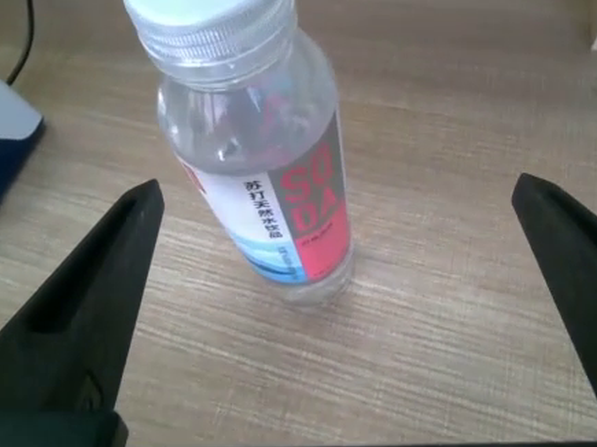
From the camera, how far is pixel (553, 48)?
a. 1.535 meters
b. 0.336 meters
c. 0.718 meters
b
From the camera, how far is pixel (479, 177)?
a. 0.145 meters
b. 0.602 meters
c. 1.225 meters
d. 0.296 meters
d
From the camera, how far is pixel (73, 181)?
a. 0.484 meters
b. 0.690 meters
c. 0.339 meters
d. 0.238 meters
c
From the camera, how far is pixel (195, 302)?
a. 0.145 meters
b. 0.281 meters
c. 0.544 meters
b
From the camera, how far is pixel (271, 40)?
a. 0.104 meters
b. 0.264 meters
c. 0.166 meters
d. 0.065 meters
a
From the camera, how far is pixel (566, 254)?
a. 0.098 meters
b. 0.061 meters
a
